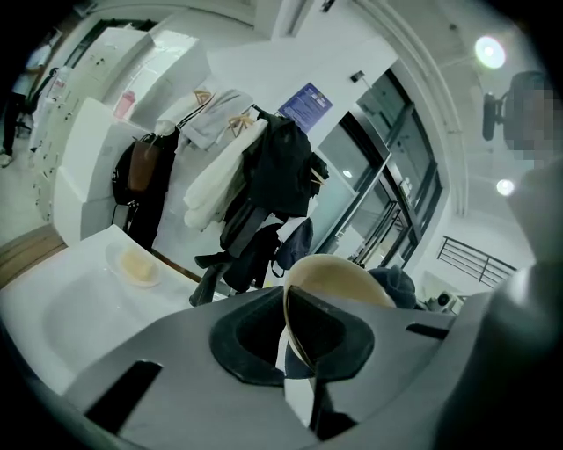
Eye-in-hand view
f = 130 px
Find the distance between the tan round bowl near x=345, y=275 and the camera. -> The camera sees the tan round bowl near x=345, y=275 at a depth of 13 cm.
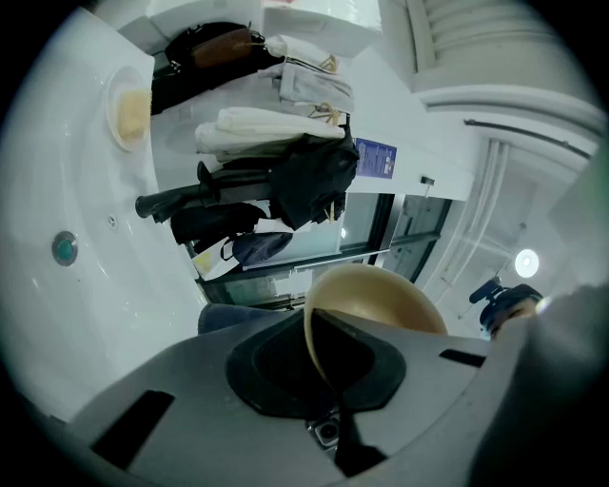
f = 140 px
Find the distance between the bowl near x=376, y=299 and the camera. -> The camera sees the bowl near x=376, y=299 at a depth of 13 cm.
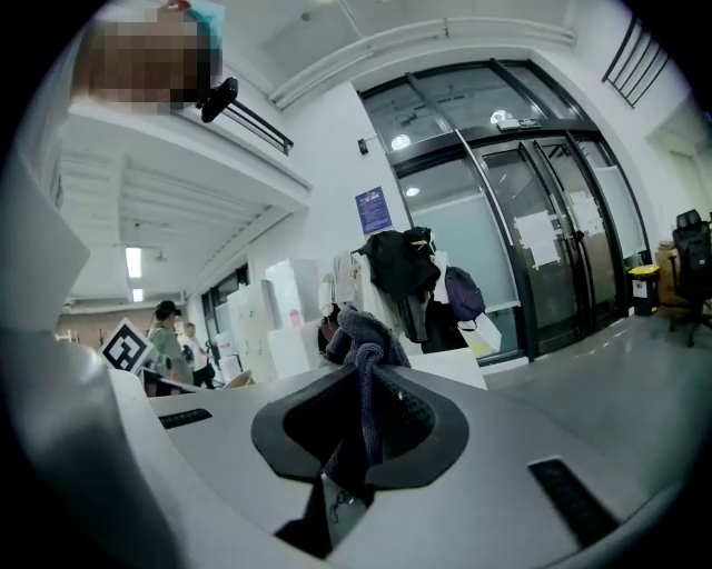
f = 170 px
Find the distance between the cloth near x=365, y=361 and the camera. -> The camera sees the cloth near x=365, y=361 at a depth of 10 cm.
